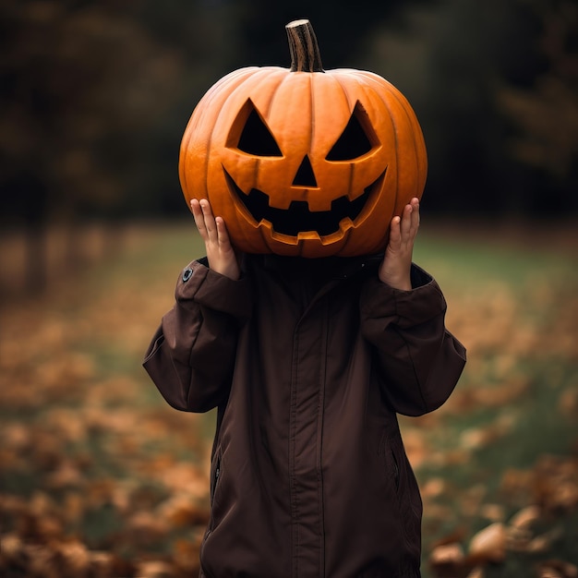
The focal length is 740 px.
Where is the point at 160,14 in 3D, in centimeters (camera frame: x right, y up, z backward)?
(-746, 1591, -4284)

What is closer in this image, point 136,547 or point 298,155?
point 298,155

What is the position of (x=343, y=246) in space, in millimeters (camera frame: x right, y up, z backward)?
(177, 139, -2387)

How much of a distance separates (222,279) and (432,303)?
667 millimetres

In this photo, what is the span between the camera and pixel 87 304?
1288cm

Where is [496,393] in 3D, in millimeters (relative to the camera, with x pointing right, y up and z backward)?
(1776, -898, -6336)

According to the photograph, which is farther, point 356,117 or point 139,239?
point 139,239

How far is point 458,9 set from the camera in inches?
904

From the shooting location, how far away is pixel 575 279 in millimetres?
13633

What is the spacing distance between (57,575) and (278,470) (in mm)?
1629

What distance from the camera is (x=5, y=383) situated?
716 cm

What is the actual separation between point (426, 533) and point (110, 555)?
163 centimetres

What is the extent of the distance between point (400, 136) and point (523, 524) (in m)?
2.25

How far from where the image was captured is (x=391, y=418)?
8.04ft

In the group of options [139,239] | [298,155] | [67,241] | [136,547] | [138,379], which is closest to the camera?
[298,155]

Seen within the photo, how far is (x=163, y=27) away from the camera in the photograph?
142 ft

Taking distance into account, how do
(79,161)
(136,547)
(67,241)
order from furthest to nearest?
(67,241) → (79,161) → (136,547)

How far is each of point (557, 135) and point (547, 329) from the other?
7.58 ft

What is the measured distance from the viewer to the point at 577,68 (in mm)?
7461

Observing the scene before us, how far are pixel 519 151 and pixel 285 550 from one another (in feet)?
38.7

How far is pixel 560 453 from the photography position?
4891mm

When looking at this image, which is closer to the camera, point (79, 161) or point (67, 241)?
point (79, 161)

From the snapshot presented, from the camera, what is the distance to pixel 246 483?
2268 mm
